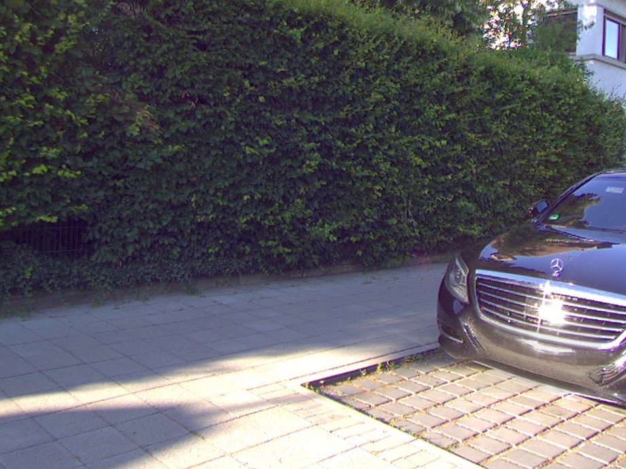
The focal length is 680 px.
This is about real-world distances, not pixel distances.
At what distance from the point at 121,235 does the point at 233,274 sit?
4.78 feet

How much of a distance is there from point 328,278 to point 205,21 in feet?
10.1

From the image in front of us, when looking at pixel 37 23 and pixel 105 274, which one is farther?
pixel 105 274

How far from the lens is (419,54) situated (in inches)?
329

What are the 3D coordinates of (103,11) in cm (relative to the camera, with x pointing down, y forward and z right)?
(-209, 634, -205)

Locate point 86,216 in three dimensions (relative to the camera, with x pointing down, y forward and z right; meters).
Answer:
(-0.15, 5.79, -1.98)

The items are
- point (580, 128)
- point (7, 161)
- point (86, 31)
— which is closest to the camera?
point (7, 161)

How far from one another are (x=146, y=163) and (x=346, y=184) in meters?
2.67

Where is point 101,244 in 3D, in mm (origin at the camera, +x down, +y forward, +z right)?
(91, 5956, -1897)

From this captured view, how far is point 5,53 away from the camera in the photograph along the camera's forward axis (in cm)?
495

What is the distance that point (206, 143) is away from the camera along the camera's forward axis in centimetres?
640

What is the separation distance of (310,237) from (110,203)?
2.40 metres

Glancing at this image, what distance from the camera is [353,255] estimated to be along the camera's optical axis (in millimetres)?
8411

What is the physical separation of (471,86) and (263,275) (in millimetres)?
4058

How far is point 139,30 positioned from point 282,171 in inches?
78.7

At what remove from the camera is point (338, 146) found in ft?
24.5

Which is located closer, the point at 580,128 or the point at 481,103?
the point at 481,103

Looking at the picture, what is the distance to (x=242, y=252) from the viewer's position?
23.3 ft

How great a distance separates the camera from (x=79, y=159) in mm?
5617

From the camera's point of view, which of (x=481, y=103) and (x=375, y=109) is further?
(x=481, y=103)

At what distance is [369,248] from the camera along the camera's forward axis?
8485 mm

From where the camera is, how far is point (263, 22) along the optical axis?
6.63 m

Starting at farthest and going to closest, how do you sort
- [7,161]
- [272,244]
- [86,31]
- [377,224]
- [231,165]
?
[377,224] > [272,244] > [231,165] > [86,31] > [7,161]
